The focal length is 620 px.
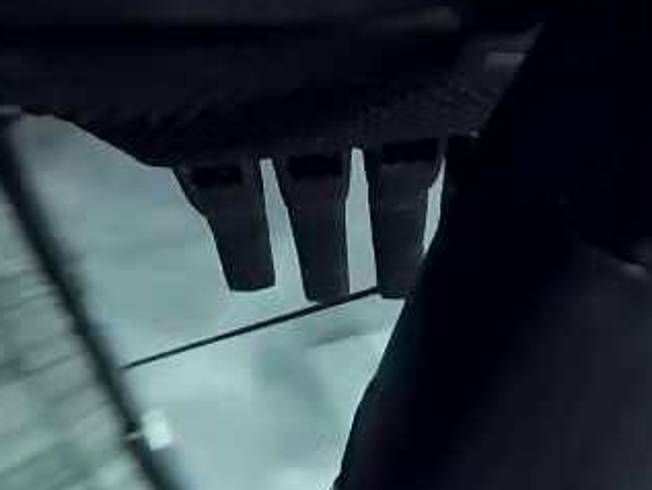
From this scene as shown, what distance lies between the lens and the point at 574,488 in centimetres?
5.7

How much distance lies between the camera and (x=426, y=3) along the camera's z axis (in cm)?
6.8

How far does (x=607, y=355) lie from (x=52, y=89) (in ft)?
0.225

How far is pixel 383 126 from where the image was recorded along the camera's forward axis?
9.5 cm

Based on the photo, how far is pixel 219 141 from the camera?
9.6 cm

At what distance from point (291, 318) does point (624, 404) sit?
46.4cm

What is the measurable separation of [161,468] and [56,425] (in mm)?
123

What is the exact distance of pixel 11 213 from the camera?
28.45 inches

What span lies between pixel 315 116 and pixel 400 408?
0.145 feet

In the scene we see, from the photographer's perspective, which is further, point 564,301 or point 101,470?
point 101,470

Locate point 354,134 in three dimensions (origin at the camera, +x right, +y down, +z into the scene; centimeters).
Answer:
(0.5, -1.6, 9.6)

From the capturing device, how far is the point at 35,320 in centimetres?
70.7

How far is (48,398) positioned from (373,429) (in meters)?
0.711

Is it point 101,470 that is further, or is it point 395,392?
point 101,470

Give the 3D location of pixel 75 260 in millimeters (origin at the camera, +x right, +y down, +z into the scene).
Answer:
(-274, 21, 714)

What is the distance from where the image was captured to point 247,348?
0.555 metres

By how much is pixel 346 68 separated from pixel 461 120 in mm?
21

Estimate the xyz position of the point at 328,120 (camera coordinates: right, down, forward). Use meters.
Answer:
(0.001, -0.017, 0.091)

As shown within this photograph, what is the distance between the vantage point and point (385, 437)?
0.066 metres

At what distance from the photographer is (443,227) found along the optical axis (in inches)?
2.65

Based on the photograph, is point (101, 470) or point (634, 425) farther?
point (101, 470)
